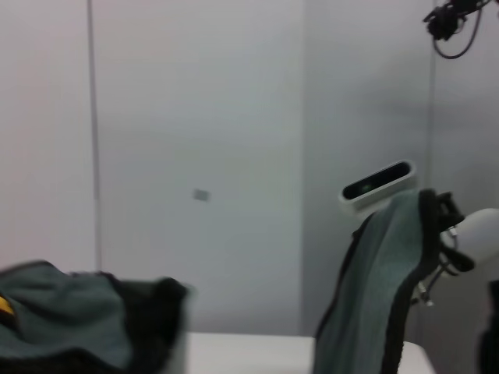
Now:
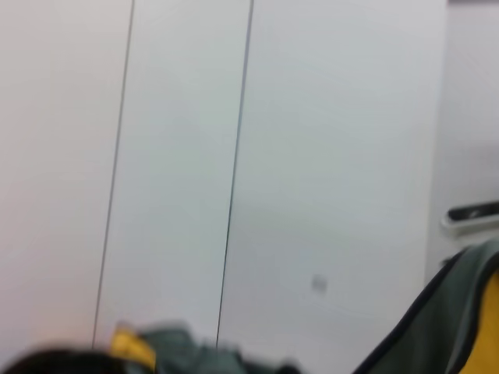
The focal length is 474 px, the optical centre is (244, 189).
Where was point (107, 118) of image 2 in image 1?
out of view
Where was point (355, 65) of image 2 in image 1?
out of view
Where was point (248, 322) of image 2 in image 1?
[130, 238]
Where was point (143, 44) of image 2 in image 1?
out of view
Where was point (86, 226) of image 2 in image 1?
out of view
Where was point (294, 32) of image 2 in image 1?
out of view
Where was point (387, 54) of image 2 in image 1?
out of view
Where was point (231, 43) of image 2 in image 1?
out of view
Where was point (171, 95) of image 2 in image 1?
out of view
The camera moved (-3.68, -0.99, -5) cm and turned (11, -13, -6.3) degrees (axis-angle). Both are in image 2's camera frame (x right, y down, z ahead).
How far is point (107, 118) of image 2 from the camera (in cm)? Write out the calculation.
In image 1: out of view, so can't triangulate
Estimated depth ≈ 61.7 cm
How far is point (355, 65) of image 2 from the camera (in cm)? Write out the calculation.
In image 1: out of view, so can't triangulate
Estimated depth ≈ 93.5 cm
